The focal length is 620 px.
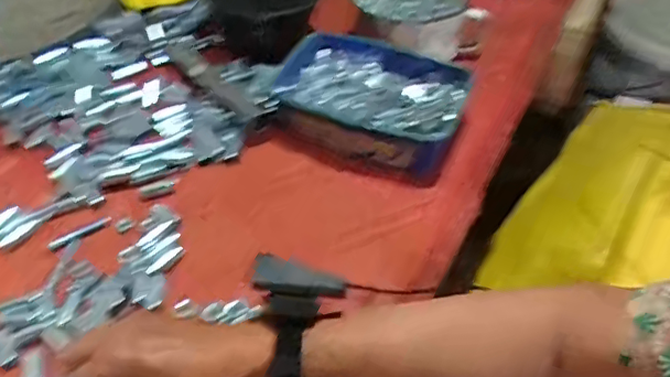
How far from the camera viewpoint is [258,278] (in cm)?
44.5

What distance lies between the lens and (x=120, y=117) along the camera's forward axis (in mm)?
707

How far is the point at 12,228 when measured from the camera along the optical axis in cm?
59.1

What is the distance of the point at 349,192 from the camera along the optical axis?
0.650 m

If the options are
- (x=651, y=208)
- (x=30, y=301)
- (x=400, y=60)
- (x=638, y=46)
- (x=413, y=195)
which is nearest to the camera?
(x=30, y=301)

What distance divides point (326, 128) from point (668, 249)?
67.4 cm

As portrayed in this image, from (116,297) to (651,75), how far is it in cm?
110.8

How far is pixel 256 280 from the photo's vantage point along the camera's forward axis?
0.445 m

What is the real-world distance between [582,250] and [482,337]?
2.244 ft

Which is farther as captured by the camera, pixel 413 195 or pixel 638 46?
pixel 638 46

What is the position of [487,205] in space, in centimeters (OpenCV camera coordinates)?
(33.9, 3.8, 136.7)

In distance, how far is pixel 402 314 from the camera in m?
0.467

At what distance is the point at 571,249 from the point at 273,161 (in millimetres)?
638

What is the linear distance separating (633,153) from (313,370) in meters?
0.651

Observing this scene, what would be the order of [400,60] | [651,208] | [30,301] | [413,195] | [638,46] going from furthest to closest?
1. [638,46]
2. [651,208]
3. [400,60]
4. [413,195]
5. [30,301]

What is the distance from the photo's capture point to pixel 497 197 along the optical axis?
4.399ft

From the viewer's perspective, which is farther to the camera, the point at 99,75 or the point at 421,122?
the point at 99,75

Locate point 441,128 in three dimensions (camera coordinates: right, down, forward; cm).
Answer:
(11.4, -6.4, 66.1)

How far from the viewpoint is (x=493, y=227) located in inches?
56.50

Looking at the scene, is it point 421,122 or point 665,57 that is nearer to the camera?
point 421,122

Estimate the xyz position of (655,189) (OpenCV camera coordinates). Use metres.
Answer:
(0.457, 0.001, 0.879)

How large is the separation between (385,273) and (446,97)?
0.756 ft

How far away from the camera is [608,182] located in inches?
36.77
